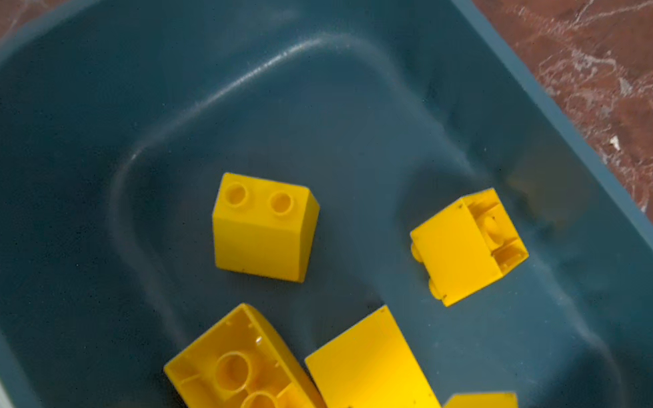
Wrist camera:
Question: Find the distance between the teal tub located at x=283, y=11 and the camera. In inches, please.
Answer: 7.6

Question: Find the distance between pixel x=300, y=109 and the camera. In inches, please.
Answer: 8.2

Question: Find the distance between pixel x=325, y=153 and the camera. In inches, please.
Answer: 8.0

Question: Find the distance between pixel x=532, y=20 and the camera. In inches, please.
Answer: 8.2

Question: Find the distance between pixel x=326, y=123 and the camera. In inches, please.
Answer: 8.1

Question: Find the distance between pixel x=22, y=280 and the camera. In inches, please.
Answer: 6.1

